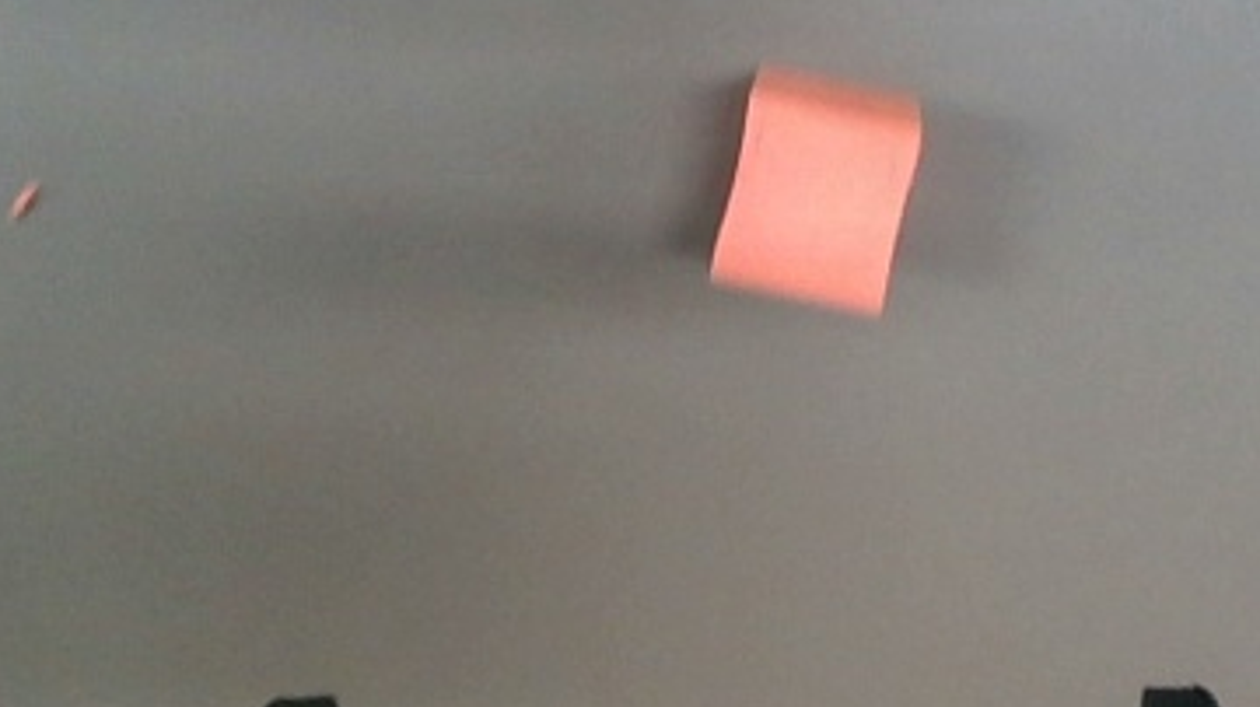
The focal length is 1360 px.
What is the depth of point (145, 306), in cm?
52.3
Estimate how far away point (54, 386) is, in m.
0.532
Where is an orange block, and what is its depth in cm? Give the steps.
Position in the image: (831, 148)
Endpoints: (736, 173), (900, 210)
Apparent span = sqrt((900 - 736)**2 + (210 - 173)**2) = 168 px
Actual span ~ 5.6 cm
Depth = focal length * actual span / apparent span = 1360 * 5.6 / 168 = 45.3 cm
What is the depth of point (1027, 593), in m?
0.546
